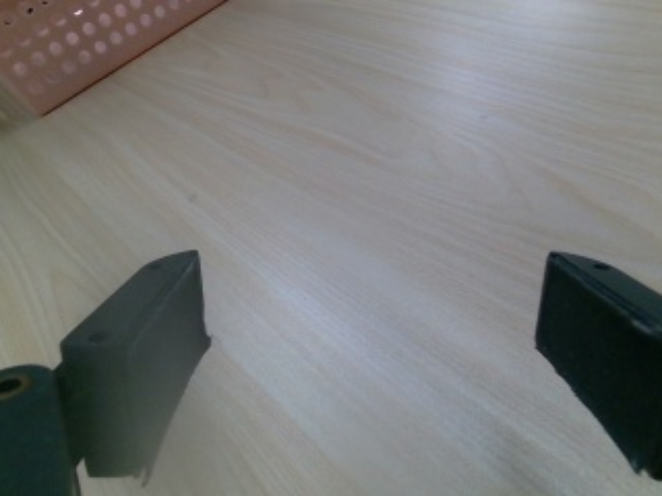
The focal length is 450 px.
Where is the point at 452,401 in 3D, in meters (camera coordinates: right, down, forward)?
(0.040, 0.051, 0.150)

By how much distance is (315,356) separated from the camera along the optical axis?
0.565ft

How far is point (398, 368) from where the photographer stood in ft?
0.529

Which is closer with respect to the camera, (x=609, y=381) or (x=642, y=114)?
(x=609, y=381)

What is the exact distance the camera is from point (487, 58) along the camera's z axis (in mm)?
265

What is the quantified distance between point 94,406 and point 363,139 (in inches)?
8.07

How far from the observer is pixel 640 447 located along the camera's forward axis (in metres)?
0.071

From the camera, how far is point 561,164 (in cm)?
20.2

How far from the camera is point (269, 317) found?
7.42 inches

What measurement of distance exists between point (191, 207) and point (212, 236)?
29 millimetres

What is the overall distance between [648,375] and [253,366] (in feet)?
0.445

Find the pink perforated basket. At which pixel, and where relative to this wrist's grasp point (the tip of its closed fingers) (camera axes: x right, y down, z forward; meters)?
(56, 40), offset (-0.218, -0.165, 0.228)

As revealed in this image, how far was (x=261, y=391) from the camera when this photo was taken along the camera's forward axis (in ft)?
0.553

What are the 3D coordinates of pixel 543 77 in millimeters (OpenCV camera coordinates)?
(115, -93, 243)

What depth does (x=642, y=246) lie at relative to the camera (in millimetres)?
168

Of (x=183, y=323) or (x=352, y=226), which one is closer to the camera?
(x=183, y=323)

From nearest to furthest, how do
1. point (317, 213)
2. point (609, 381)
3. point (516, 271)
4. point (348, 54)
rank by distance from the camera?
point (609, 381) → point (516, 271) → point (317, 213) → point (348, 54)
